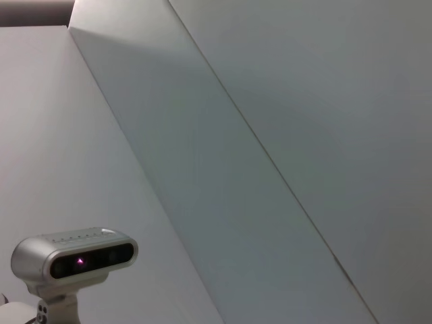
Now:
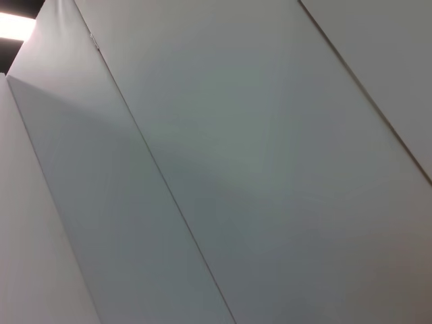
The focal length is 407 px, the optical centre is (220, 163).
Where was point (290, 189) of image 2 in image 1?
[386, 97]
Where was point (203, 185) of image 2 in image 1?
[279, 109]
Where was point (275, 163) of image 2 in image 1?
[365, 69]
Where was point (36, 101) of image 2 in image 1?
[99, 48]
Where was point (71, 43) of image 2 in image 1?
out of view
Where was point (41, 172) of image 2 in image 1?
[115, 120]
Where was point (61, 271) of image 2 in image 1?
[146, 214]
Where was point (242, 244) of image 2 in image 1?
[331, 169]
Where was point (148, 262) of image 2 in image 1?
[229, 199]
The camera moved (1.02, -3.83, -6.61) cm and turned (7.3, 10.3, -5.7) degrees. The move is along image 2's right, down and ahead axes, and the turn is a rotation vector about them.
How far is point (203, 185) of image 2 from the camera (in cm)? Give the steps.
Same point in image 1: (279, 109)
Lens distortion: small
Corrected for the turn = (279, 109) rotated by (-7.3, -10.3, 5.7) degrees = (208, 164)
Shift in y = 164 - 185 = -21 px
Pixels from centre = 164 - 163 = 1 px
Depth = (focal length * move down - pixels from centre * move ahead) / shift = (407 * (-3.83) - 1 * (-6.61)) / (-21) = (-1558.81 - (-6.61)) / (-21) = -1552.2 / (-21) = 73.9 cm
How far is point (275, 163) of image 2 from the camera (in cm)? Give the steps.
Same point in image 1: (365, 69)
Lens distortion: small
Corrected for the turn = (365, 69) rotated by (-7.3, -10.3, 5.7) degrees = (290, 136)
Shift in y = 136 - 163 = -27 px
Pixels from centre = 136 - 163 = -27 px
Depth = (focal length * move down - pixels from centre * move ahead) / shift = (407 * (-3.83) - (-27) * (-6.61)) / (-27) = (-1558.81 - 178.47) / (-27) = -1737.28 / (-27) = 64.3 cm
